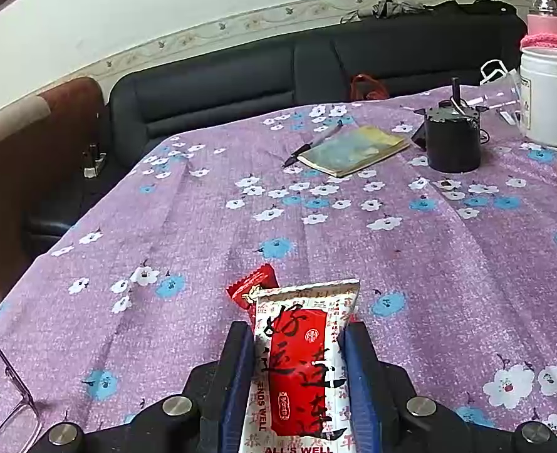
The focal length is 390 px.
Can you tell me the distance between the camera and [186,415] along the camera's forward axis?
7.5cm

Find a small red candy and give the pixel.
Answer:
[252, 289]

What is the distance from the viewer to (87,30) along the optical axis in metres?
1.540

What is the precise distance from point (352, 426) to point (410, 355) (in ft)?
0.339

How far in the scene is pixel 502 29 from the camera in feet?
3.863

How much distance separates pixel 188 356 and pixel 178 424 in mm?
152

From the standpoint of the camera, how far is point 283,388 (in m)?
0.108

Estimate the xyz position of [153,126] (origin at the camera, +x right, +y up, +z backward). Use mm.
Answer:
(-511, 407, -1473)

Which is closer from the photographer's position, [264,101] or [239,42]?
[264,101]

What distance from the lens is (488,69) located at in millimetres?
1228

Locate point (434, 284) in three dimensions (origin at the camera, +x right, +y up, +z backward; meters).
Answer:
(0.097, -0.036, -0.225)

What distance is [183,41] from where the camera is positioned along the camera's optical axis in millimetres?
1550

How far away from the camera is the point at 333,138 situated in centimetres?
46.4

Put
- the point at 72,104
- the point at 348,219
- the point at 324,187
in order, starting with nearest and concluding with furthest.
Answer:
the point at 348,219, the point at 324,187, the point at 72,104

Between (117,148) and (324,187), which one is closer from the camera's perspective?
(324,187)

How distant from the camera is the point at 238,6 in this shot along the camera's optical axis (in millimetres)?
1458

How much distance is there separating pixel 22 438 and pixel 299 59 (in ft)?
4.572

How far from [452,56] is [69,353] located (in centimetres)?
148.9
